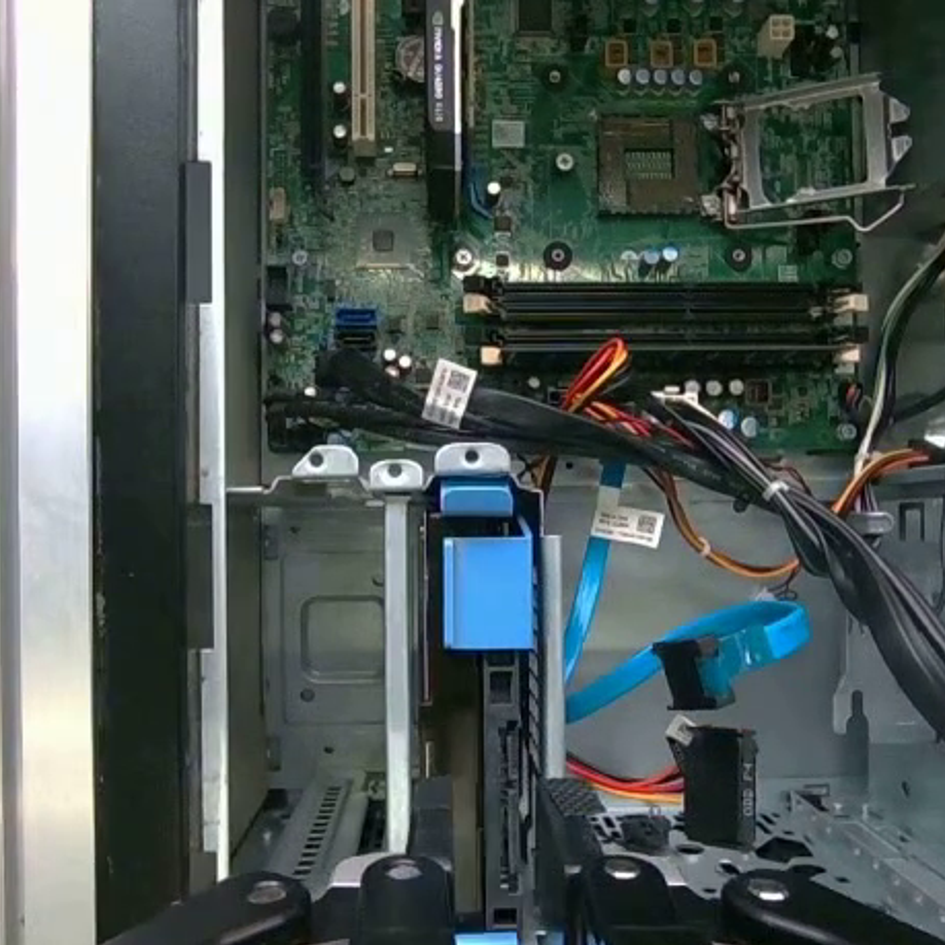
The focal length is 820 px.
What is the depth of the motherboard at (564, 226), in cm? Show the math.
True size: about 24.1 cm
Opposite edges: (266, 226), (853, 226)
Size in the image = 853 - 266 = 587 px
Depth = focal length * true size / size in the image = 820 * 24.1 / 587 = 33.7 cm
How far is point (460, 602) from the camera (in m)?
0.19
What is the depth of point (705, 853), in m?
0.30
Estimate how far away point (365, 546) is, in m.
0.34
